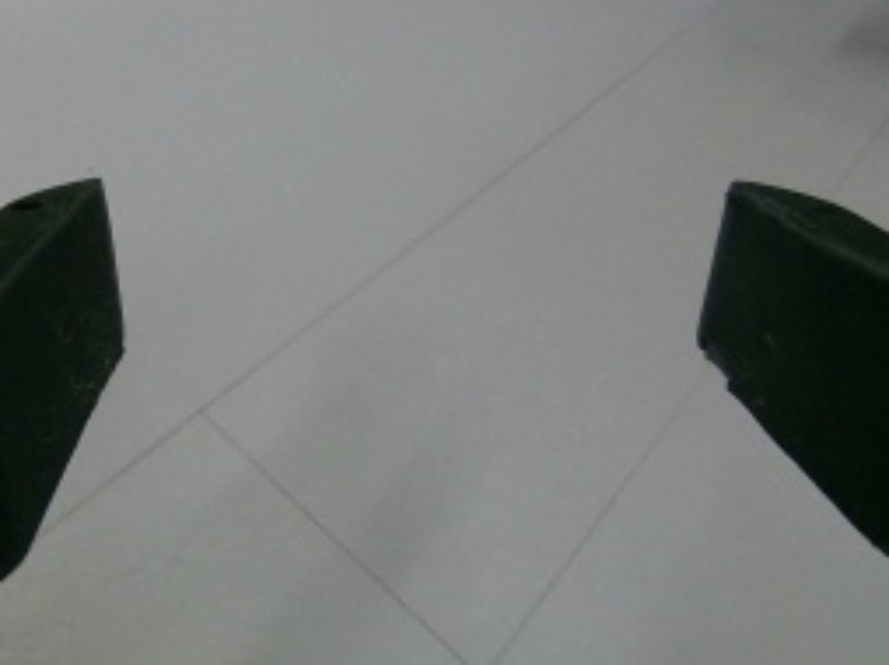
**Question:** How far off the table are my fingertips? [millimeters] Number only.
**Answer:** 95

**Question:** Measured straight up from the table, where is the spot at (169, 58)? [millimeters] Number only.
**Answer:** 0

